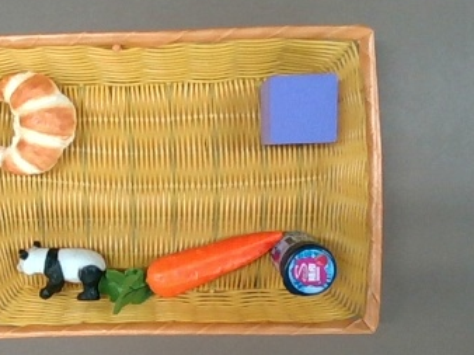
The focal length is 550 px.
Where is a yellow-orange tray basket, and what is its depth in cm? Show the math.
Pixel: (163, 176)
Endpoints: (159, 34), (166, 331)
Span in the image = √((166 − 159)² + (331 − 34)²) = 297 px
Actual span ≈ 27.4 cm
Distance from the camera = focal length × actual span / span in the image = 550 × 27.4 / 297 = 50.7 cm
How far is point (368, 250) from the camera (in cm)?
50.5
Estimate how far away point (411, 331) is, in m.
0.579
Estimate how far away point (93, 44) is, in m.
0.490
